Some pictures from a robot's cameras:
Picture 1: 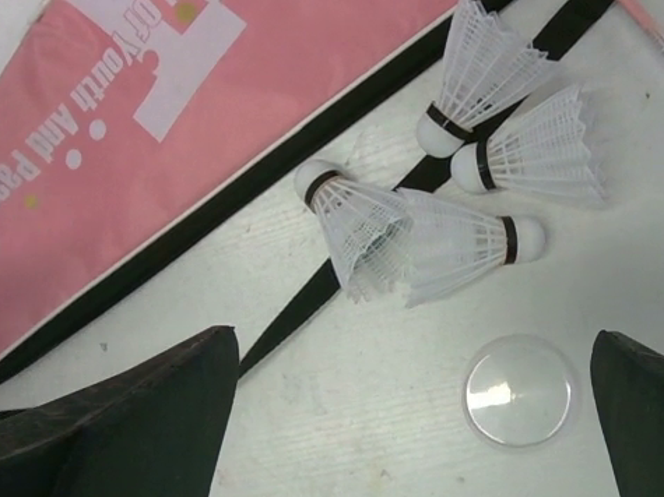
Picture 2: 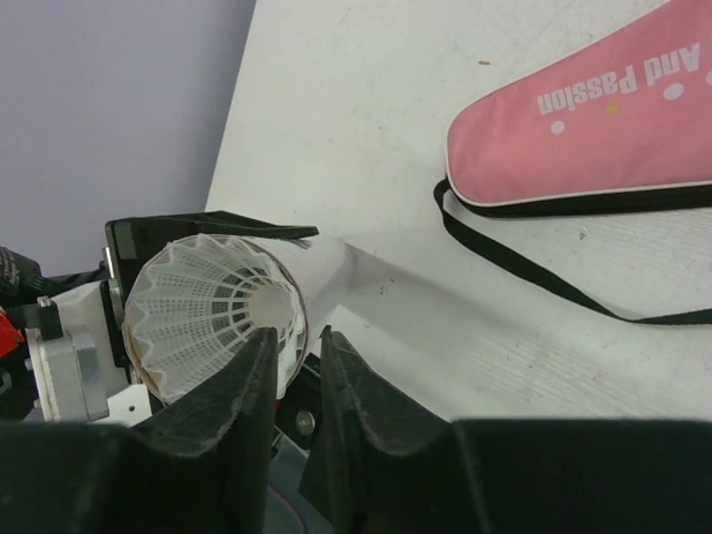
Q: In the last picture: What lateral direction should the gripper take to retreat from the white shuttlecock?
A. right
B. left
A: A
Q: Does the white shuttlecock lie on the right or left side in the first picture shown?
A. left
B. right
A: B
